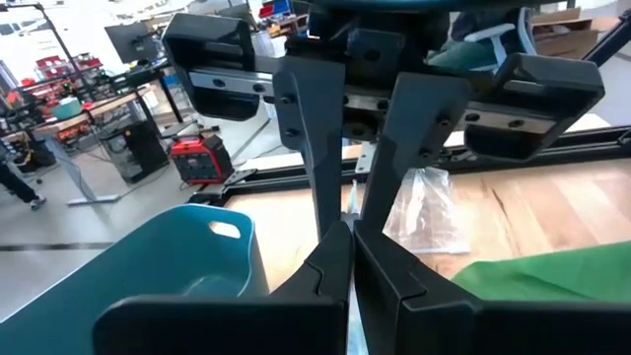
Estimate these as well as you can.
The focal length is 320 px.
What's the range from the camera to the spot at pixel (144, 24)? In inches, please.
143.2 in
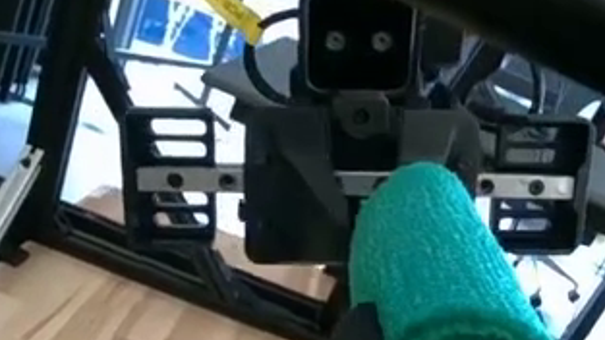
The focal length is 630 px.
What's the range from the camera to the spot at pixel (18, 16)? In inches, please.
106.9 in
